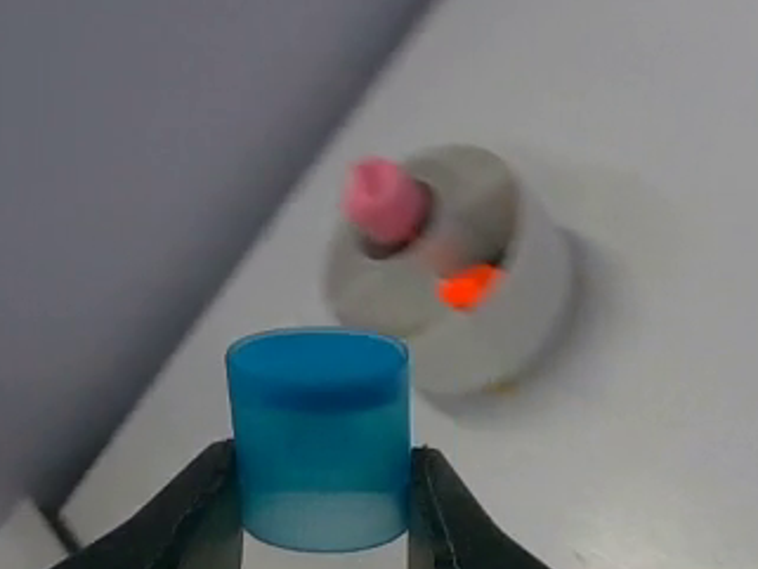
Looking at the bright blue cap at x=322, y=390, how wide is it in metres? Just the number. 0.025
How much distance separates the camera from the bright blue cap at x=322, y=390 in metres? Just the number. 0.129
